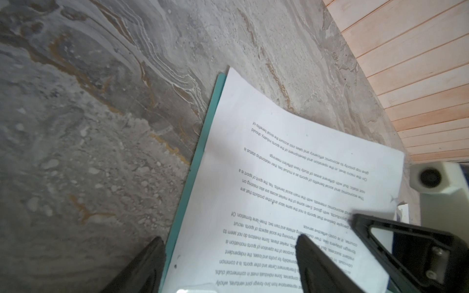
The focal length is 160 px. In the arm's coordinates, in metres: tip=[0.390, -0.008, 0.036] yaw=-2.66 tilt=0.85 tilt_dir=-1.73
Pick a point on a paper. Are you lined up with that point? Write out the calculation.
Paper: pixel (287, 175)
Spot straight below the gripper: (206, 234)
Error right in the picture ≈ 0.088 m
Error up in the picture ≈ 0.040 m
Picture right, in the arm's axes = (cos(yaw), sin(yaw)) = (cos(-2.66), sin(-2.66)) = (-0.886, -0.463)
Picture up, in the arm's axes = (-sin(yaw), cos(yaw)) = (0.463, -0.886)
Move = error right × picture right + error up × picture up = 0.088 × (-0.886, -0.463) + 0.040 × (0.463, -0.886) = (-0.059, -0.076) m
Goal = tip + move = (0.390, -0.008) + (-0.059, -0.076) = (0.331, -0.084) m
Distance to move = √((-0.059)² + (-0.076)²) = 0.096 m
Lined up (within 0.02 m)? 0.096 ≥ 0.02, so no
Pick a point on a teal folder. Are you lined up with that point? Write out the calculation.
Teal folder: pixel (222, 76)
Spot straight below the gripper: (206, 234)
Error right in the picture ≈ 0.010 m
Error up in the picture ≈ 0.116 m
Picture right, in the arm's axes = (cos(yaw), sin(yaw)) = (cos(-2.66), sin(-2.66)) = (-0.886, -0.463)
Picture up, in the arm's axes = (-sin(yaw), cos(yaw)) = (0.463, -0.886)
Move = error right × picture right + error up × picture up = 0.010 × (-0.886, -0.463) + 0.116 × (0.463, -0.886) = (0.045, -0.107) m
Goal = tip + move = (0.390, -0.008) + (0.045, -0.107) = (0.435, -0.115) m
Distance to move = √(0.045² + (-0.107)²) = 0.116 m
Lined up (within 0.02 m)? 0.116 ≥ 0.02, so no
